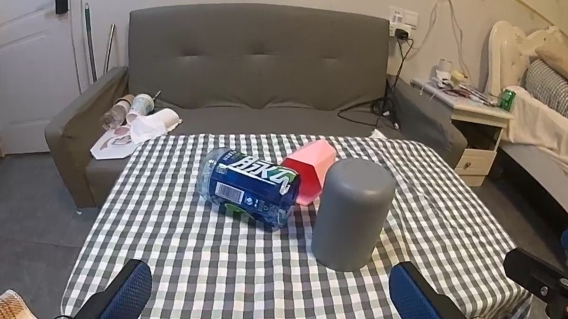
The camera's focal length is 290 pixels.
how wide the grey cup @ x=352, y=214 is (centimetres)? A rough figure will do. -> In reality, the grey cup @ x=352, y=214 is 7 centimetres wide.
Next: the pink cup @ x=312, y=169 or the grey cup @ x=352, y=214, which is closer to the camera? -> The pink cup @ x=312, y=169 and the grey cup @ x=352, y=214 differ in depth, and the closer of them is the grey cup.
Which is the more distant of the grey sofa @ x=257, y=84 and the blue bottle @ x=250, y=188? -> Between the blue bottle @ x=250, y=188 and the grey sofa @ x=257, y=84, the one that lies farther from the camera is the grey sofa.
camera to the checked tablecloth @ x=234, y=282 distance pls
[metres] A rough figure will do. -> The camera is separated from the checked tablecloth @ x=234, y=282 by 0.27 metres.
